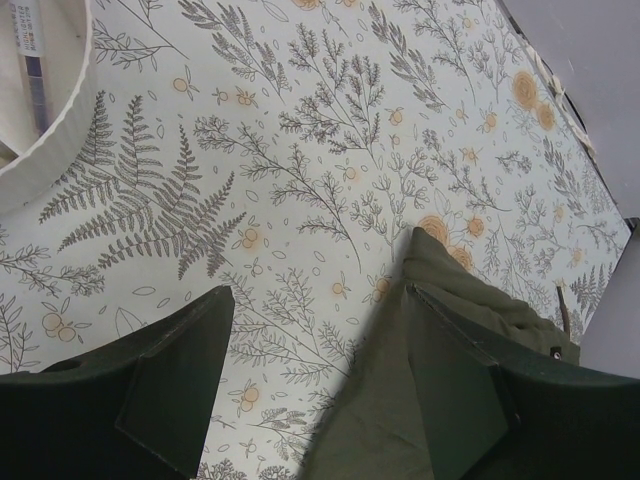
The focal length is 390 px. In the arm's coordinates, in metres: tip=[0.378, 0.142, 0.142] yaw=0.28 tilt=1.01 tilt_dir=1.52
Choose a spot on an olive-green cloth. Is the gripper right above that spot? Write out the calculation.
Olive-green cloth: at (370, 439)
Spot straight below the gripper: (231, 282)
Offset right in the image ≈ 0.101 m
Offset up in the image ≈ -0.118 m
Image right, in the arm's axes = (cos(yaw), sin(yaw)) = (cos(0.28), sin(0.28)) = (0.961, 0.276)
Image up, in the arm's axes = (-sin(yaw), cos(yaw)) = (-0.276, 0.961)
Move = offset right · image right + offset up · image up = 0.101 · (0.961, 0.276) + (-0.118) · (-0.276, 0.961) = (0.130, -0.086) m
New position = tip + move = (0.378, 0.142) + (0.130, -0.086) = (0.508, 0.056) m
Distance to move = √(0.130² + (-0.086)²) = 0.156 m
Lined up (within 0.02 m)? 0.156 ≥ 0.02, so no
